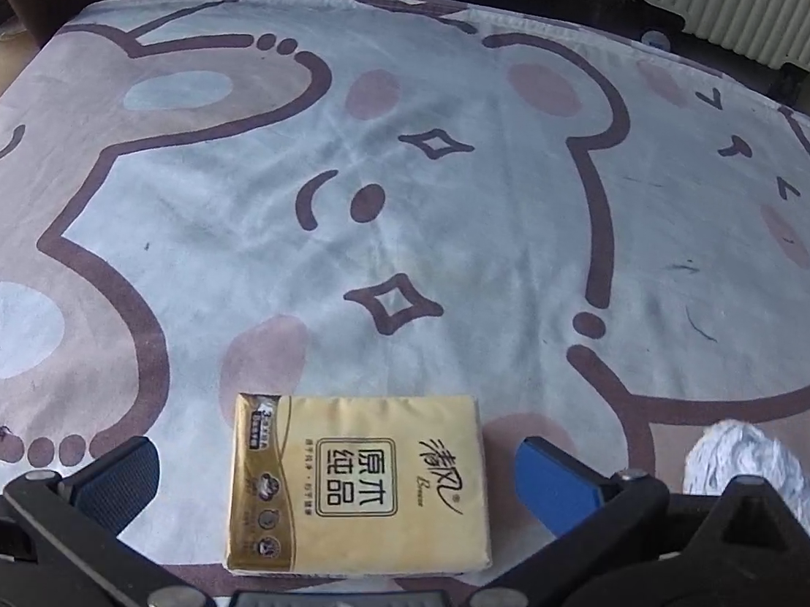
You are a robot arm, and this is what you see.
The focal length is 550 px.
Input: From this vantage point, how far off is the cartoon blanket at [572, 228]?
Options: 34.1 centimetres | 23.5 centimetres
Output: 23.5 centimetres
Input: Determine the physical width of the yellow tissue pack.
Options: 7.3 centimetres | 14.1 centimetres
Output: 7.3 centimetres
